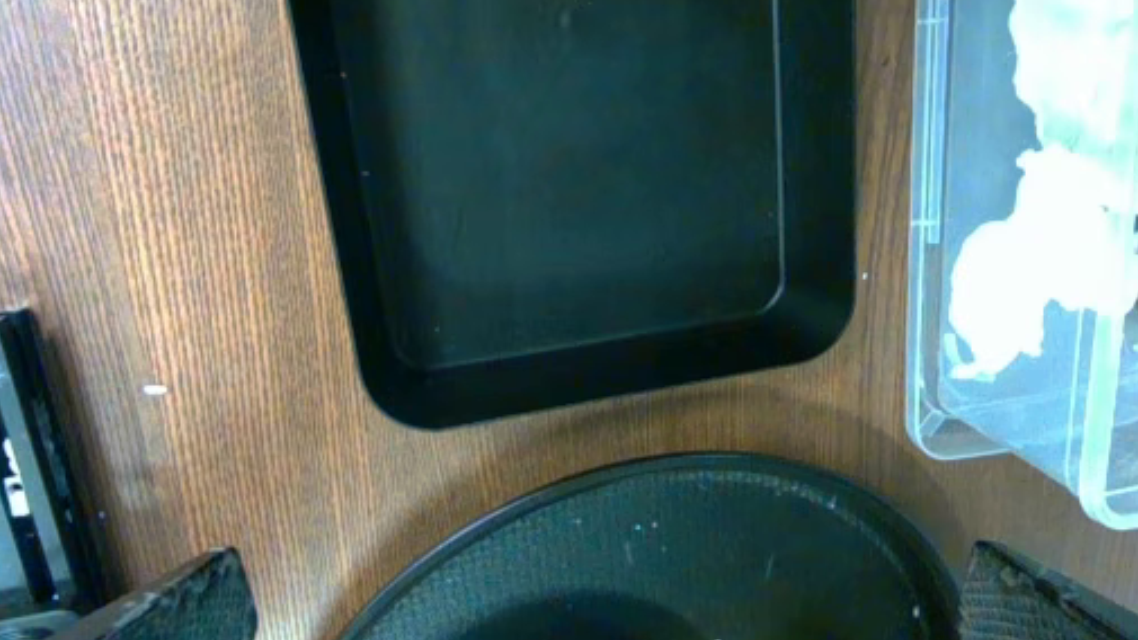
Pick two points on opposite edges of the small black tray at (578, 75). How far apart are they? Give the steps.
True size ≈ 20.1 cm
Edge pixels: (323, 173), (852, 173)
Size in pixels = 852 - 323 = 529 px
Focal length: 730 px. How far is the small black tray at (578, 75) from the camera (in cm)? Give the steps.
Depth = focal length * true size / size in pixels = 730 * 20.1 / 529 = 27.7 cm
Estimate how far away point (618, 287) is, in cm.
30.4
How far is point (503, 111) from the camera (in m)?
0.275
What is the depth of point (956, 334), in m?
0.348
